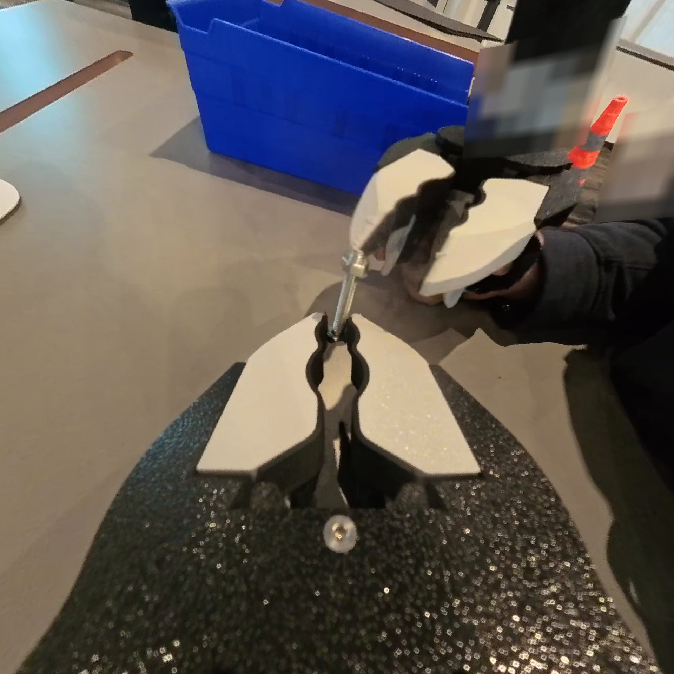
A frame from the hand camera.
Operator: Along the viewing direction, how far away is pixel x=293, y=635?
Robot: It's roughly 1.5 inches from the lens.
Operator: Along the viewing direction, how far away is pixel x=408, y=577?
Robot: It's roughly 1.8 inches from the lens.
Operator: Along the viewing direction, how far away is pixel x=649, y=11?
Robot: It's roughly 107.1 inches from the lens.
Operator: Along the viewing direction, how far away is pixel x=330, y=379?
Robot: It's roughly 7.1 inches from the lens.
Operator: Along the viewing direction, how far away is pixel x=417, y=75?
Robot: It's roughly 14.3 inches from the lens.
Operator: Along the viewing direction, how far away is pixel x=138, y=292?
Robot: It's roughly 7.3 inches from the lens.
